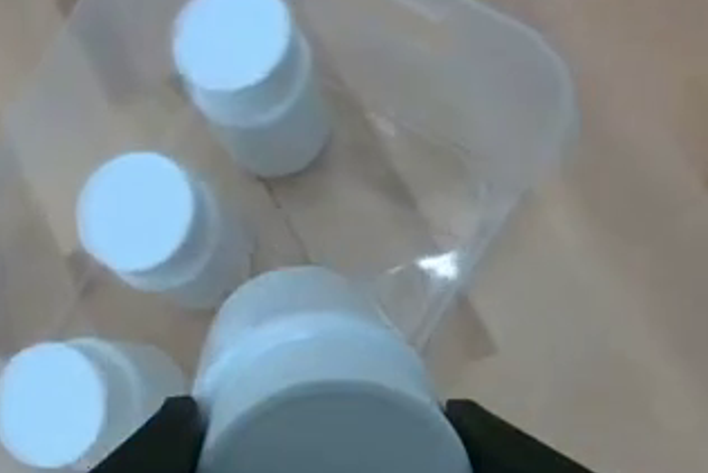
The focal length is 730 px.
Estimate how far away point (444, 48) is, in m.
0.279
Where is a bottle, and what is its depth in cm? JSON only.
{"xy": [238, 41], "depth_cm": 21.3}
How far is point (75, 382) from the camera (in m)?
0.210
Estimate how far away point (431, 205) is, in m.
0.273
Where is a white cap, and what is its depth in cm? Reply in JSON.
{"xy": [54, 391], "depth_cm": 21.1}
